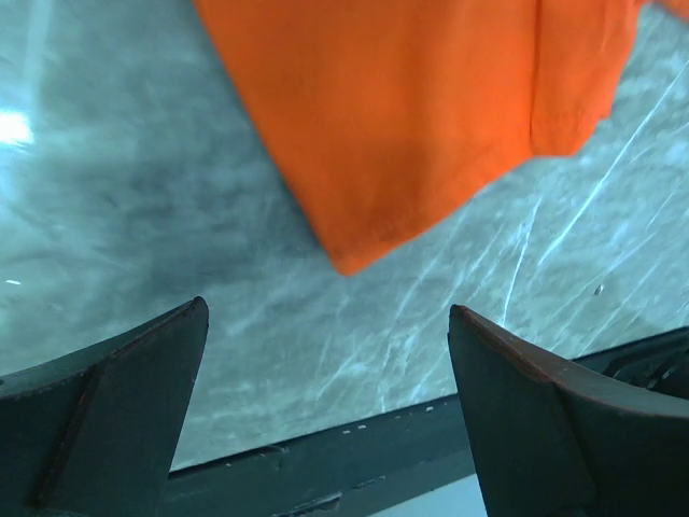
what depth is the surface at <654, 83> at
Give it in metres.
approx. 0.211 m
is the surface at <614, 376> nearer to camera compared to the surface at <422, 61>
no
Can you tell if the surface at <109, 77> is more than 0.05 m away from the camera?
yes
